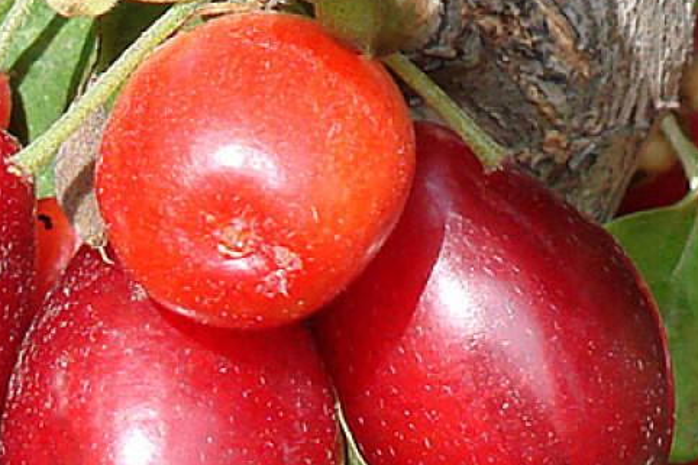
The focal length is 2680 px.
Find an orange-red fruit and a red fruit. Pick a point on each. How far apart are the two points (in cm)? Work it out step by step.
Orange-red fruit: pixel (252, 168), depth ≈ 12.1 cm
Red fruit: pixel (500, 362), depth ≈ 12.9 cm
Offset across the image ≈ 1.4 cm
Depth offset = 12.9 − 12.1 = 0.8 cm
Total distance = √(offset across the image² + depth offset²) = √(1.4² + 0.8²) = 1.6 cm
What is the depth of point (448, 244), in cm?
13.0
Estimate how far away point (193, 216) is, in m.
0.122
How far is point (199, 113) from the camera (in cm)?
12.2
